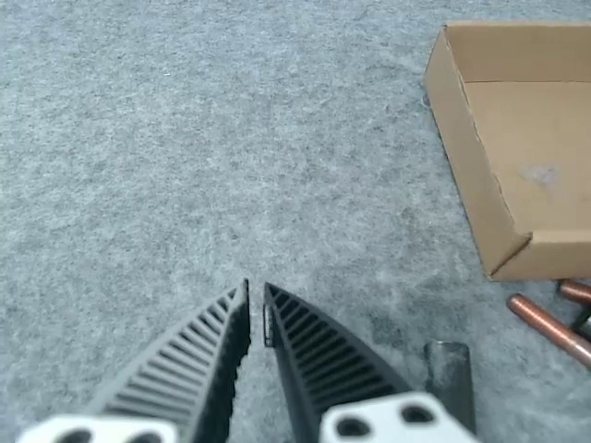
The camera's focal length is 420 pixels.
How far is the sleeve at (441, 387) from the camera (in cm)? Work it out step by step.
Real size ~ 1.8 cm
Opposite edges: (425, 389), (472, 385)
Apparent size = sqrt((472 - 425)**2 + (389 - 385)**2) = 47 px
Distance = focal length * real size / apparent size = 420 * 1.8 / 47 = 16.1 cm
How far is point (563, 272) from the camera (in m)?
0.18
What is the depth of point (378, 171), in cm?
21.8
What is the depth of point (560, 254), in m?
0.17
